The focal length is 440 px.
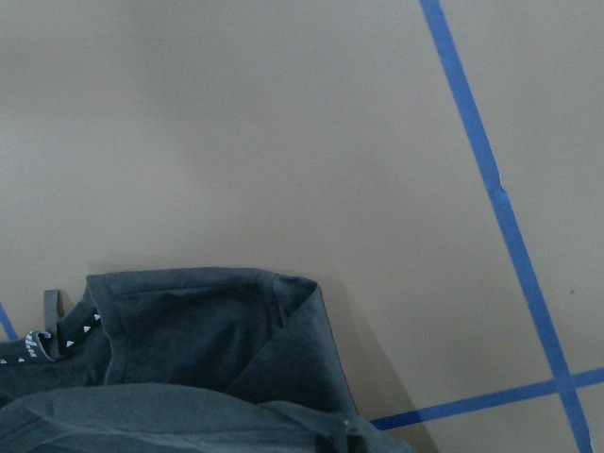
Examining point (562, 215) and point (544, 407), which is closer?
point (562, 215)

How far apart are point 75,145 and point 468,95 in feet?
0.886

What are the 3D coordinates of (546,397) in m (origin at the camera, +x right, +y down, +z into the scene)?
(0.154, 0.109, 0.275)

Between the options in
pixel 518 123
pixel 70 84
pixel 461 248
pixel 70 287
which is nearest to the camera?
pixel 518 123

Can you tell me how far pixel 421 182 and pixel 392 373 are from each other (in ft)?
0.428

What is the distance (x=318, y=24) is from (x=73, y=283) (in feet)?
0.874

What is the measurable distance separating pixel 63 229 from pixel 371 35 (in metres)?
0.264

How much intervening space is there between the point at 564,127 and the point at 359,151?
0.379ft

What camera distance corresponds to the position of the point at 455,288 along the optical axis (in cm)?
27.5

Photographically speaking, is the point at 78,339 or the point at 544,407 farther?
the point at 78,339

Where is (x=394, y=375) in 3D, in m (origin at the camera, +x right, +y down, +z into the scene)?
(0.062, 0.102, 0.296)

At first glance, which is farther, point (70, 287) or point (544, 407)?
point (70, 287)

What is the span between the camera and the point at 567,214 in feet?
0.825

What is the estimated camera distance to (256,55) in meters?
0.276

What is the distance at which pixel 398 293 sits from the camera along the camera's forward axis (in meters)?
0.284

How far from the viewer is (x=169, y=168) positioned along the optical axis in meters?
0.304

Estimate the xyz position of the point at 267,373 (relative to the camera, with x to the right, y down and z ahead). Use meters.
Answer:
(-0.025, 0.104, 0.305)

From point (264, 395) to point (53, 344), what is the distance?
0.592ft

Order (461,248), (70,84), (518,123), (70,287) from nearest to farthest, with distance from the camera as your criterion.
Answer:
1. (518,123)
2. (461,248)
3. (70,84)
4. (70,287)

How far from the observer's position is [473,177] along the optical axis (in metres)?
0.260

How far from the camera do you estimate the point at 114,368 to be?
1.120 feet

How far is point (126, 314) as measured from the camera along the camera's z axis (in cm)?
32.2

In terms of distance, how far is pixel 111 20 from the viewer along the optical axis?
294mm
